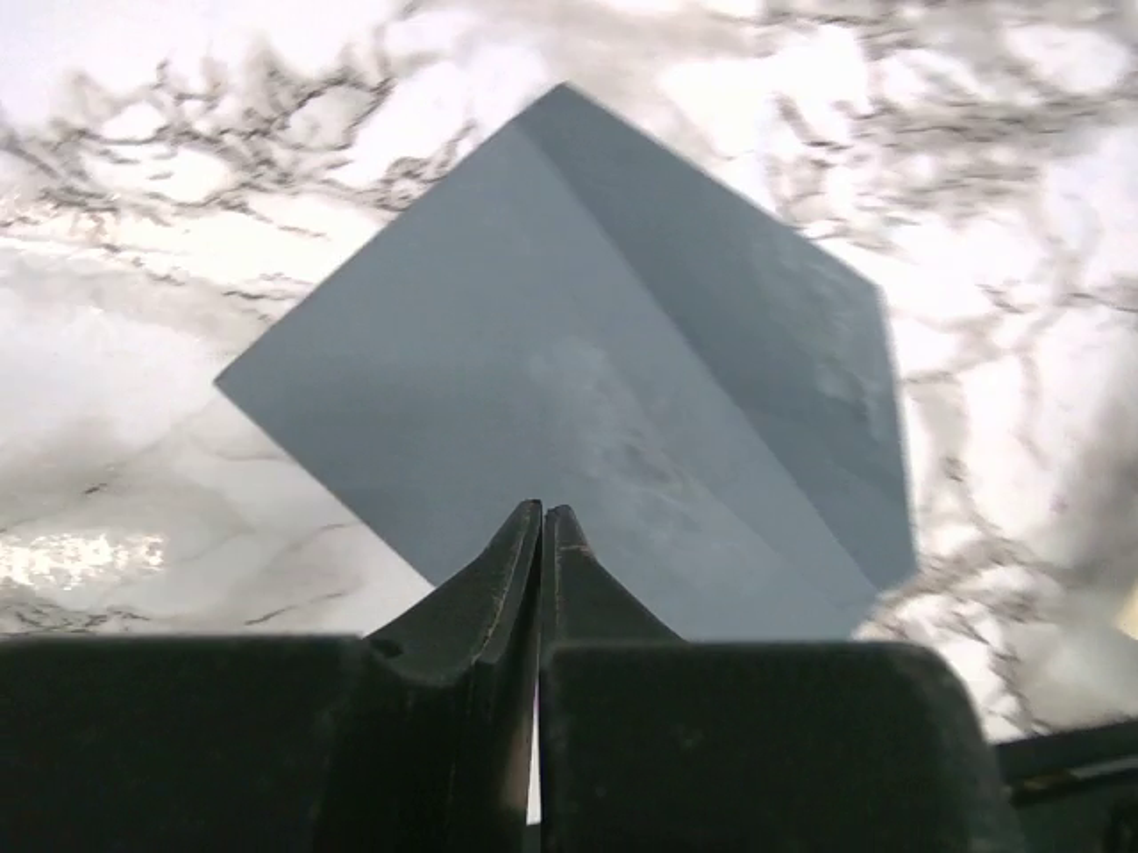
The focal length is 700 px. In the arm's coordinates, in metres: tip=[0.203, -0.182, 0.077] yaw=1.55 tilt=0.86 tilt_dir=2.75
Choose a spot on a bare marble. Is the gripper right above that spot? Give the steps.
Bare marble: at (191, 176)
Going straight down, the gripper lands at: (472, 480)
Error right in the picture ~ -0.070 m
Error up in the picture ~ 0.081 m
Picture right, in the arm's axes = (cos(yaw), sin(yaw)) = (cos(1.55), sin(1.55)) = (0.021, 1.000)
Picture up, in the arm's axes = (-sin(yaw), cos(yaw)) = (-1.000, 0.021)
Move = error right * picture right + error up * picture up = -0.070 * (0.021, 1.000) + 0.081 * (-1.000, 0.021) = (-0.082, -0.068) m
Target = tip + move = (0.203, -0.182) + (-0.082, -0.068) = (0.121, -0.250) m
Length of the move = sqrt((-0.082)**2 + (-0.068)**2) = 0.107 m
Lined up (within 0.02 m)? 0.107 >= 0.02, so no
